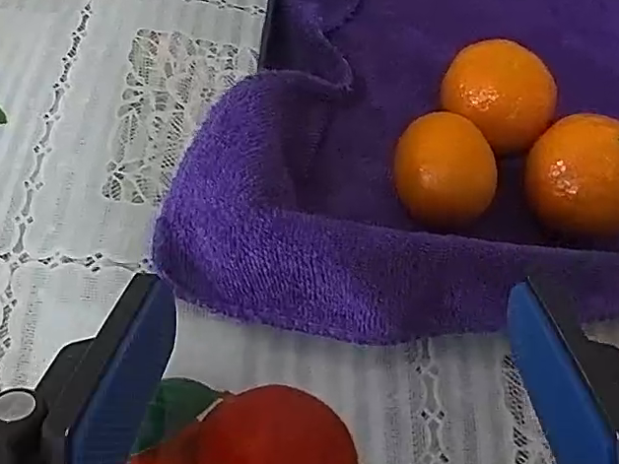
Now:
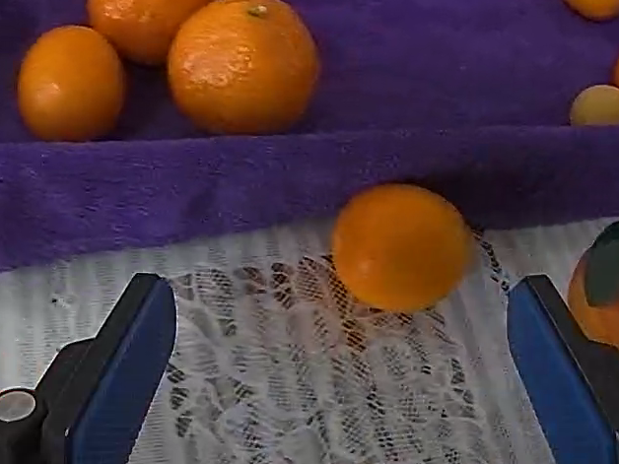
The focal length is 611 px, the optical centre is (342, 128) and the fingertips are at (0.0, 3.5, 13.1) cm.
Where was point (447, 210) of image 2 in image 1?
out of view
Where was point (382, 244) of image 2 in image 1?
out of view
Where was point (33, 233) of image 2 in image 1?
[432, 315]
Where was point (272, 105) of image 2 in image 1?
[617, 221]
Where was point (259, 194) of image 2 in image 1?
[616, 300]
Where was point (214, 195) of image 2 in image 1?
[588, 299]
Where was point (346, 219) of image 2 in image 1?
out of view
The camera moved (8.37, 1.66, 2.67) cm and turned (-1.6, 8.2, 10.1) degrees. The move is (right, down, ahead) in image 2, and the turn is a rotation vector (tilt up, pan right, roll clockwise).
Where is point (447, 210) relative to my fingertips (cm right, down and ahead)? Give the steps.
Match in image 1: out of view, so can't triangulate
Depth by eye ≈ 15.1 cm
Right of the camera = (x - centre x) * depth / focal length = (447 - 342) * 15.1 / 611 = 2.6 cm
Down from the camera = (y - centre y) * depth / focal length = (210 - 128) * 15.1 / 611 = 2.0 cm
From the fingertips = (right, down, depth) - fingertips = (2.6, 2.0, 15.1) - (0.0, 3.5, 13.1) = (2.6, -1.5, 2.0) cm
Would closing now pinch that exact spot? no
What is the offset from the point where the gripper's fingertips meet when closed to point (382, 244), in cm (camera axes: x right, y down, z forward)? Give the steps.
Match in image 1: out of view, so can't triangulate
Depth by eye ≈ 14.2 cm
Right of the camera = (x - centre x) * depth / focal length = (382 - 342) * 14.2 / 611 = 0.9 cm
Down from the camera = (y - centre y) * depth / focal length = (244 - 128) * 14.2 / 611 = 2.7 cm
From the fingertips = (right, down, depth) - fingertips = (0.9, 2.7, 14.2) - (0.0, 3.5, 13.1) = (0.9, -0.8, 1.1) cm
Would closing now pinch that exact spot? maybe
